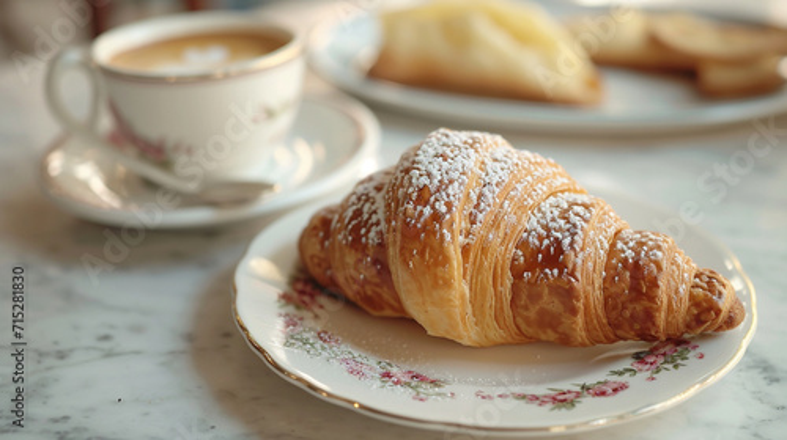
Prompt: Compute the norm of the vector from the surface at (25, 150) to the surface at (597, 43).
a) 0.322 m b) 0.149 m c) 0.696 m d) 0.069 m
Response: a

Prompt: need distance the silver spoon seen at (197, 186) to the white plate with floral pattern seen at (471, 373)
a) 0.350 m b) 0.680 m c) 0.180 m d) 1.324 m
Response: c

Prompt: Does the white plate with floral pattern seen at (471, 373) sit beyond the 0.73 m mark from the camera?
a) No b) Yes
Response: a

Prompt: Could you estimate how far the silver spoon seen at (197, 186) is from the camera?
a) 0.905 m b) 0.537 m
Response: b

Prompt: From the camera's point of view, is the white saucer seen at (148, 206) more than 1 m away?
a) Yes b) No
Response: b

Prompt: What is the distance between the camera and the croissant seen at (507, 252)?
a) 0.417 m b) 0.258 m c) 0.099 m d) 0.160 m
Response: a

Prompt: How far does the camera sit from the espresso cup seen at (188, 93)?
a) 2.126 m b) 0.523 m c) 1.332 m d) 0.834 m
Response: b

